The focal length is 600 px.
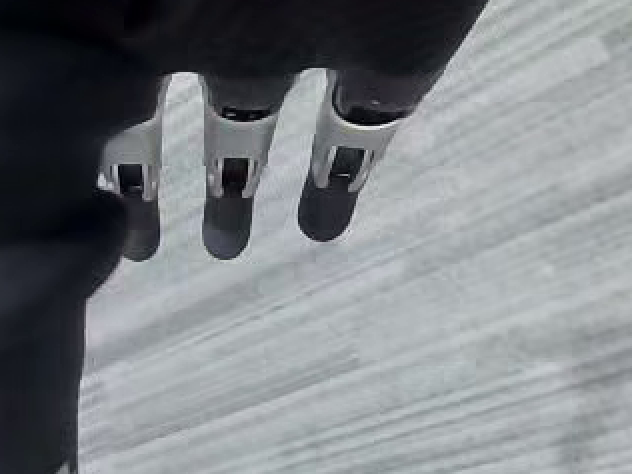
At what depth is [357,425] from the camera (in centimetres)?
60.8

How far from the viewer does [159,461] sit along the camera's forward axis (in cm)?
68.3

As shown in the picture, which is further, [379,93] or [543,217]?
[543,217]

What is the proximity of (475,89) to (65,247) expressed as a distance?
0.665 meters

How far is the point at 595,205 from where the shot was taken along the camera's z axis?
602 millimetres

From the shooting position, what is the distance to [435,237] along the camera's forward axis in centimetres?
64.3

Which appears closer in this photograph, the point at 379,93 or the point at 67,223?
the point at 67,223

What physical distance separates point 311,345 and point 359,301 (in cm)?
6.7

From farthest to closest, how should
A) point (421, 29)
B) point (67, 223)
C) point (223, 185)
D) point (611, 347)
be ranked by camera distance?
point (611, 347)
point (223, 185)
point (421, 29)
point (67, 223)

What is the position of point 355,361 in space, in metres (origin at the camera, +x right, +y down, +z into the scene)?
(0.039, 0.126, 0.629)

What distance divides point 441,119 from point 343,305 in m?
0.207

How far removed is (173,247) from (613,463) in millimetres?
514

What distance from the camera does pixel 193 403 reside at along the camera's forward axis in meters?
0.687

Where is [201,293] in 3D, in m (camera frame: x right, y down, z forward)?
(-0.139, 0.065, 0.730)

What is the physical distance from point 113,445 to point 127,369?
0.102 metres

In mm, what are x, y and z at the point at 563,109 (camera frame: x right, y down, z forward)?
(214, -109, 642)

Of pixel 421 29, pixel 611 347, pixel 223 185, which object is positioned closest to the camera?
pixel 421 29

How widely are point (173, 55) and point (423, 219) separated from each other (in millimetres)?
594

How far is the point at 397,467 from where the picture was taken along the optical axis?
1.907 ft

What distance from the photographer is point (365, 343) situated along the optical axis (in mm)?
631

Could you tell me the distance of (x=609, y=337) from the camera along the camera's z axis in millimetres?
562

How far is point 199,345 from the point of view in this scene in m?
0.709

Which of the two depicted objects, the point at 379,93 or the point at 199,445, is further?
the point at 199,445
